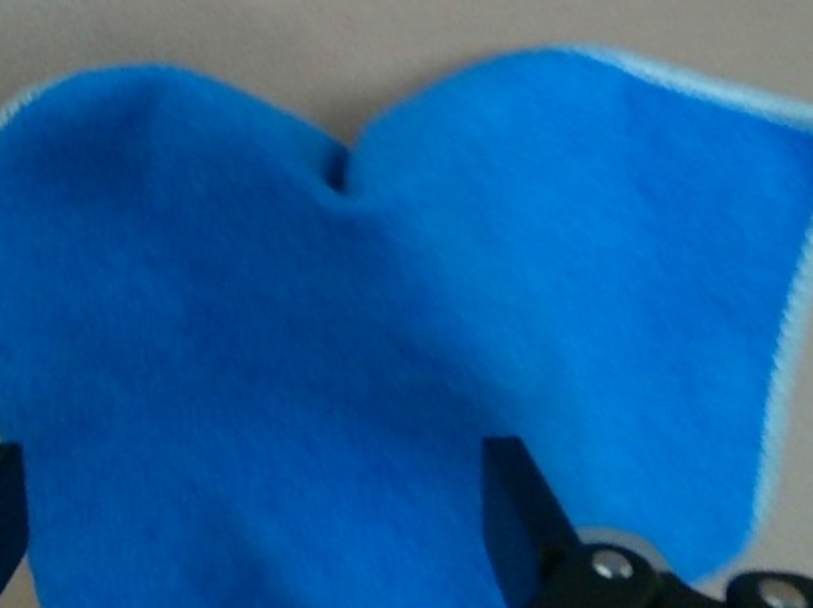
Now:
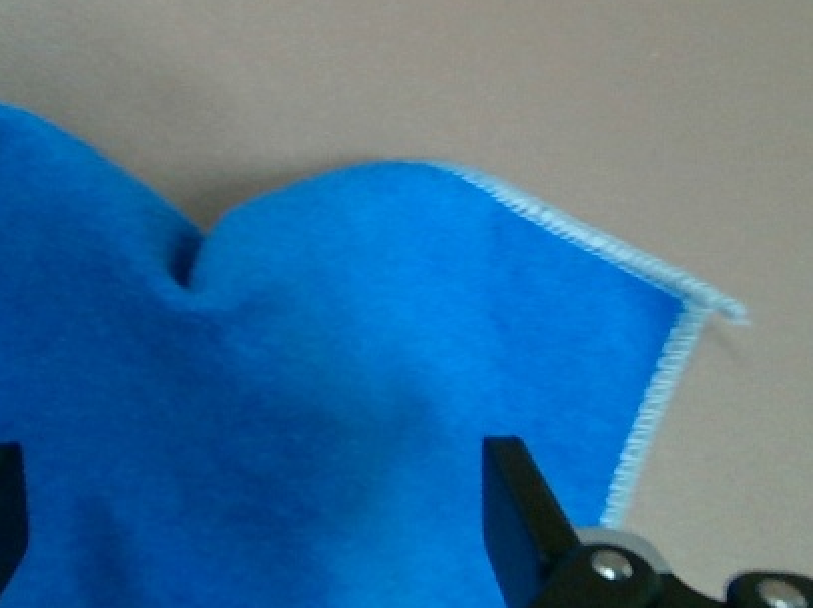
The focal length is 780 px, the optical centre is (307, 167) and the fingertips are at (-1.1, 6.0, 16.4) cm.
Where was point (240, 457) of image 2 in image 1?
[417, 342]
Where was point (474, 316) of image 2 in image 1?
[618, 186]
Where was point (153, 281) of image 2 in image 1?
[315, 194]
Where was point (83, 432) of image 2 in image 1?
[273, 338]
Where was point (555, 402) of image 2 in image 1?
[711, 258]
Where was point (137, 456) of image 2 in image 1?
[322, 354]
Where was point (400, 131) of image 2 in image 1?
[519, 21]
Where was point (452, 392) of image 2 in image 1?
[607, 261]
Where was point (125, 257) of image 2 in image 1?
[286, 178]
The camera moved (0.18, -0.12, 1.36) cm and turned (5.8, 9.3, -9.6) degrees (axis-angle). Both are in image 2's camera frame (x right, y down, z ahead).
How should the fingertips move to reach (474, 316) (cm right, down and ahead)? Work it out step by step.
Same point in image 1: (618, 186)
Lens distortion: small
Corrected for the turn = (618, 186) rotated by (-5.8, -9.3, 9.6) degrees = (468, 302)
Shift in y = 302 - 316 = -14 px
Pixels from centre = 302 - 167 = 135 px
Depth = (focal length * move down - pixels from centre * move ahead) / shift = (780 * (-0.12) - 135 * 1.36) / (-14) = (-93.6 - 183.6) / (-14) = -277.2 / (-14) = 19.8 cm
Right of the camera = (x - centre x) * depth / focal length = (474 - 307) * 19.8 / 780 = 4.2 cm
Down from the camera = (y - centre y) * depth / focal length = (316 - 167) * 19.8 / 780 = 3.8 cm
From the fingertips = (right, down, depth) - fingertips = (4.2, 3.8, 19.8) - (-1.1, 6.0, 16.4) = (5.3, -2.2, 3.4) cm
Between the fingers? no
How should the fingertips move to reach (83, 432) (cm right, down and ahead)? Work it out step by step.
Same point in image 1: (273, 338)
Lens distortion: small, but the parallax is too slight for a reliable depth
Depth by eye: about 16.6 cm
Right of the camera = (x - centre x) * depth / focal length = (83 - 307) * 16.6 / 780 = -4.8 cm
Down from the camera = (y - centre y) * depth / focal length = (432 - 167) * 16.6 / 780 = 5.6 cm
From the fingertips = (right, down, depth) - fingertips = (-4.8, 5.6, 16.6) - (-1.1, 6.0, 16.4) = (-3.7, -0.4, 0.2) cm
Between the fingers? maybe
